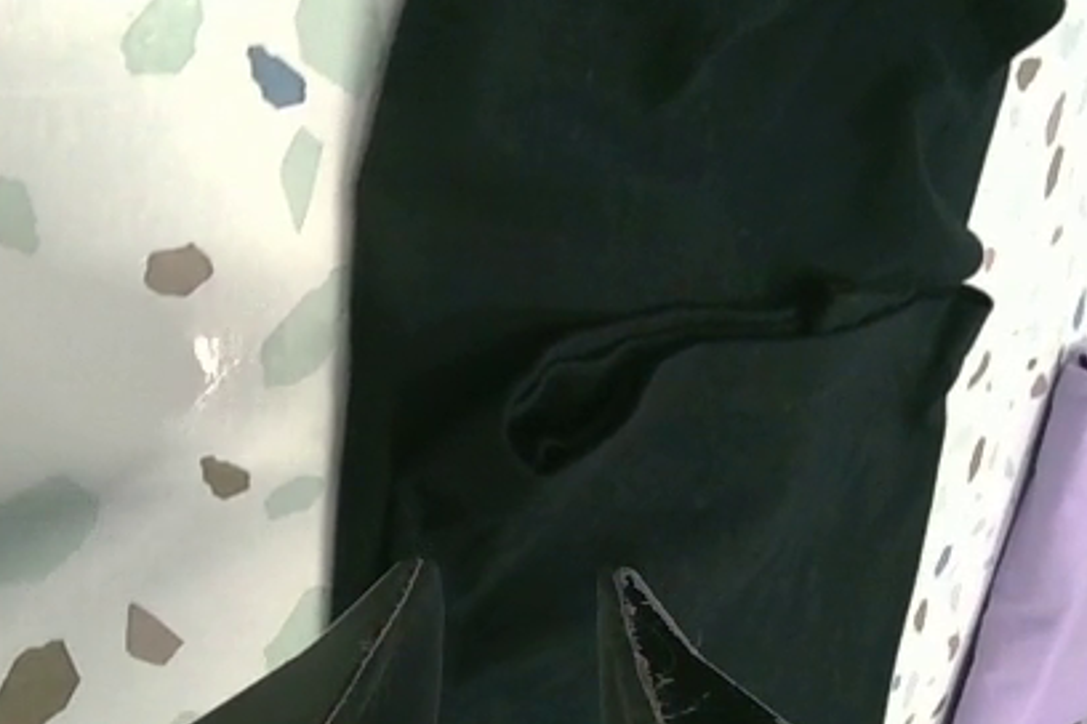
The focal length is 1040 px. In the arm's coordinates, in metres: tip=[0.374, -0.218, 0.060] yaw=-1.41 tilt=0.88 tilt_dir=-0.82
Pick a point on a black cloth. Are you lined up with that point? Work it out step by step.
Black cloth: at (725, 1)
Going straight down, the gripper lands at: (316, 468)
Gap right in the picture: about 0.081 m
Gap up in the picture: about 0.076 m
Picture right, in the arm's axes = (cos(yaw), sin(yaw)) = (cos(-1.41), sin(-1.41)) = (0.160, -0.987)
Picture up, in the arm's axes = (-sin(yaw), cos(yaw)) = (0.987, 0.160)
Move = gap right * picture right + gap up * picture up = 0.081 * (0.160, -0.987) + 0.076 * (0.987, 0.160) = (0.088, -0.068) m
New position = tip + move = (0.374, -0.218) + (0.088, -0.068) = (0.462, -0.286) m
Length of the move = sqrt(0.088^2 + (-0.068)^2) = 0.111 m
Lined up (within 0.02 m)? 0.111 >= 0.02, so no
